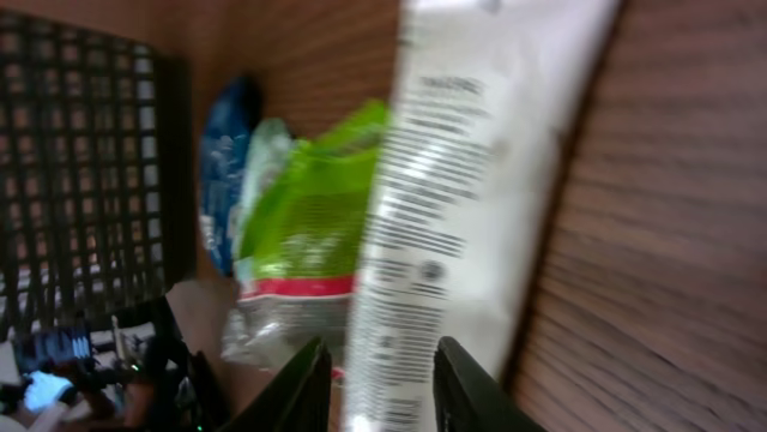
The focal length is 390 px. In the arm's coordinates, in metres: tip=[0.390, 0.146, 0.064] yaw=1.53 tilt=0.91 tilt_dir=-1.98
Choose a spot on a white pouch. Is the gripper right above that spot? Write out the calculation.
White pouch: pixel (499, 55)
Where the gripper would land: (525, 297)
Error right in the image ≈ -0.007 m
Error up in the image ≈ 0.082 m
Image right, in the arm's axes = (cos(yaw), sin(yaw)) = (cos(1.53), sin(1.53)) = (0.041, 0.999)
Image up, in the arm's axes = (-sin(yaw), cos(yaw)) = (-0.999, 0.041)
Move = error right × image right + error up × image up = -0.007 × (0.041, 0.999) + 0.082 × (-0.999, 0.041) = (-0.082, -0.004) m
Goal = tip + move = (0.390, 0.146) + (-0.082, -0.004) = (0.308, 0.142) m
Length of the move = √((-0.082)² + (-0.004)²) = 0.082 m
Lined up (within 0.02 m)? 0.082 ≥ 0.02, so no
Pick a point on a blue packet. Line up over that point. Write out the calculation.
Blue packet: pixel (235, 109)
Where the gripper would land: (525, 297)
Error right in the image ≈ -0.252 m
Error up in the image ≈ 0.088 m
Image right, in the arm's axes = (cos(yaw), sin(yaw)) = (cos(1.53), sin(1.53)) = (0.041, 0.999)
Image up, in the arm's axes = (-sin(yaw), cos(yaw)) = (-0.999, 0.041)
Move = error right × image right + error up × image up = -0.252 × (0.041, 0.999) + 0.088 × (-0.999, 0.041) = (-0.098, -0.248) m
Goal = tip + move = (0.390, 0.146) + (-0.098, -0.248) = (0.292, -0.102) m
Length of the move = √((-0.098)² + (-0.248)²) = 0.267 m
Already lined up (within 0.02 m)? 0.267 ≥ 0.02, so no
